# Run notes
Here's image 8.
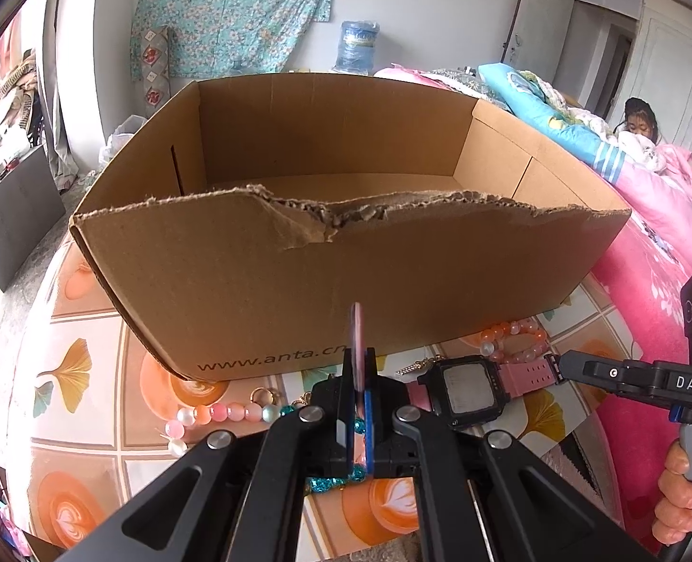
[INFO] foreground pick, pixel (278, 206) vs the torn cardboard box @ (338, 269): pixel (278, 206)
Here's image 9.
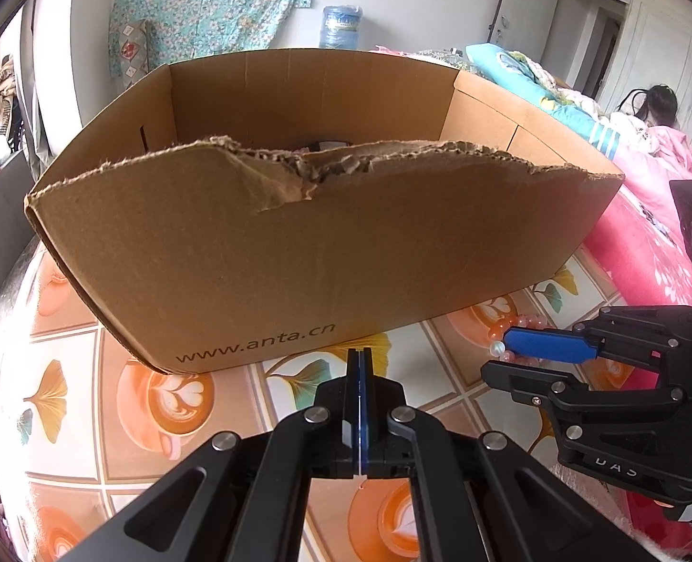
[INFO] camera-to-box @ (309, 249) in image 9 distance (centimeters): 8.8
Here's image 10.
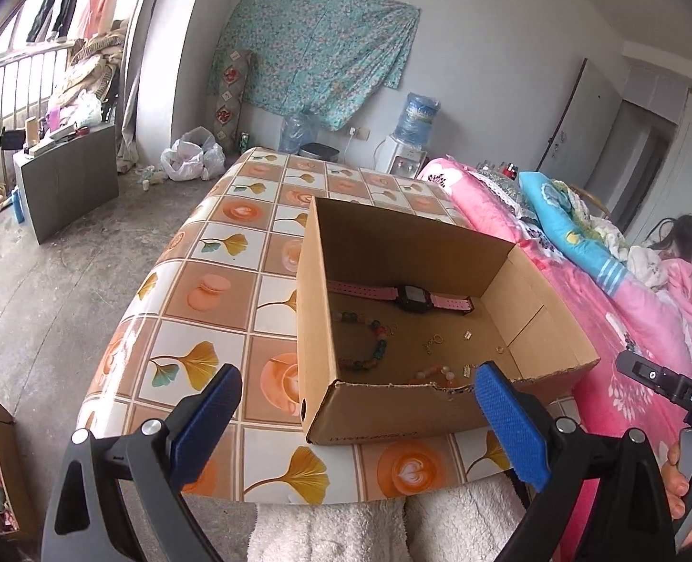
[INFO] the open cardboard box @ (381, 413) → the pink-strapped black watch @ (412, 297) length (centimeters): 21.5
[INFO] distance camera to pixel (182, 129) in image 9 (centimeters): 21.2
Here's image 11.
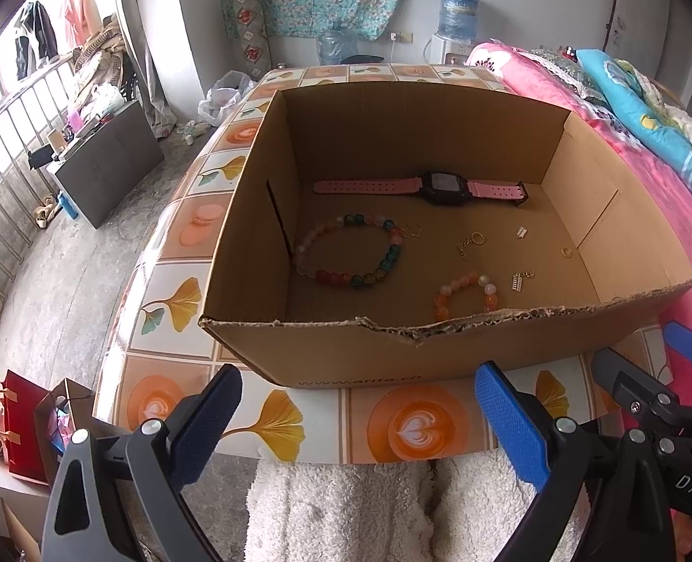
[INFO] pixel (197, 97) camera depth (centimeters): 134.1
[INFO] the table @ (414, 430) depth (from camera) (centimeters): 17.0
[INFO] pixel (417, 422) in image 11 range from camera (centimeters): 17.3
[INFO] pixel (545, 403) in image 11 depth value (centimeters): 16.6
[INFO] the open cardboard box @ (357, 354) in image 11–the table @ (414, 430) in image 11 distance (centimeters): 9.4
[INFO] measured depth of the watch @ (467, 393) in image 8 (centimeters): 13.9
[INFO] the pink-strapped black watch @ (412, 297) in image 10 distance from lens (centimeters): 37.1
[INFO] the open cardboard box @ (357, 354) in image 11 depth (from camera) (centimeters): 11.8
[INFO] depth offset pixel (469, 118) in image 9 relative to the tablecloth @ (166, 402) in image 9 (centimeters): 14.1
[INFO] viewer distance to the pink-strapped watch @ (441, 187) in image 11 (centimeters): 26.7
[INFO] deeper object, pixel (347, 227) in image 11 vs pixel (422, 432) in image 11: pixel (347, 227) in image 11
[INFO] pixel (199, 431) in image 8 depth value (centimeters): 12.2
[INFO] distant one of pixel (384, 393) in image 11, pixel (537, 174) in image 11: pixel (537, 174) in image 11
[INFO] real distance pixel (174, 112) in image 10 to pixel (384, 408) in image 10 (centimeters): 185.9
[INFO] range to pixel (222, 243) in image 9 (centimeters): 7.5
